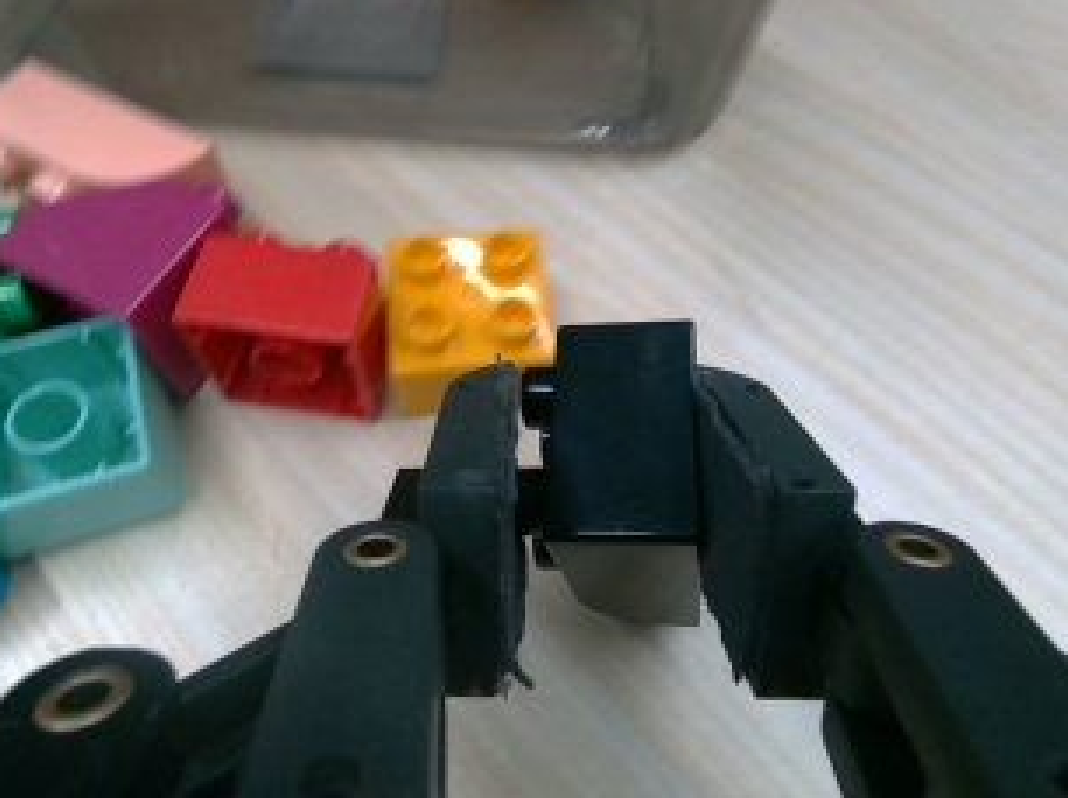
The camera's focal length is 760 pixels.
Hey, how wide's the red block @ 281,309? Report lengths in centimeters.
3.6 cm

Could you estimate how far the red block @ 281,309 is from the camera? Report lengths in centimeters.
13.1 cm

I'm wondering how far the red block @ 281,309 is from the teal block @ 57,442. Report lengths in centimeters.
4.3 cm

